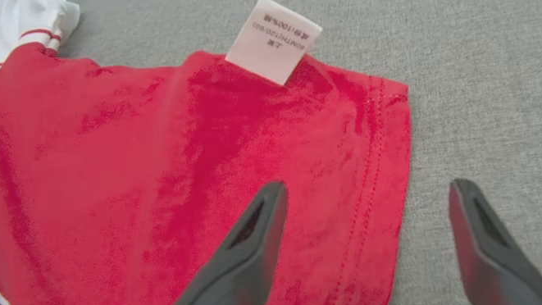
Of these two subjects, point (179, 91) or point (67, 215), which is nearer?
point (179, 91)

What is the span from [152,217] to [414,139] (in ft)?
0.336

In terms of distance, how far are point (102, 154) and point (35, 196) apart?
0.034 meters

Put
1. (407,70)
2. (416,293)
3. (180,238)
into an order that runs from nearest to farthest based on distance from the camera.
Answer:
1. (416,293)
2. (180,238)
3. (407,70)

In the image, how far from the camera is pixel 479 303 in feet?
0.254

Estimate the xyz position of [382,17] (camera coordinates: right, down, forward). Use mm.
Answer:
(59, -73, 207)

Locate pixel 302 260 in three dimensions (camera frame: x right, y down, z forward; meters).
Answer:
(0.011, 0.036, 0.141)

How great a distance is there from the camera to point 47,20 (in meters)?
0.292

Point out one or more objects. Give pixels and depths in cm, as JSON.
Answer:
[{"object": "hem", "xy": [379, 175], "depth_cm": 14.7}, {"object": "white label", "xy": [274, 39], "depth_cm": 15.6}]

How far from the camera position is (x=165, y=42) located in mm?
267

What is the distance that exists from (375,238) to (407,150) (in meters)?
0.037

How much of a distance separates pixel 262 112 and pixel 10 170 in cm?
13.4

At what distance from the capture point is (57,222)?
0.194 m

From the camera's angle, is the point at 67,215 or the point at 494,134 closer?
the point at 494,134

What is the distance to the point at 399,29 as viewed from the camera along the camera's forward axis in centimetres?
19.7

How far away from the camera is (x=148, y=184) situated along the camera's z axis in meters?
0.164

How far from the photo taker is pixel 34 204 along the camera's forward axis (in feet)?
0.674

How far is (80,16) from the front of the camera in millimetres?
342
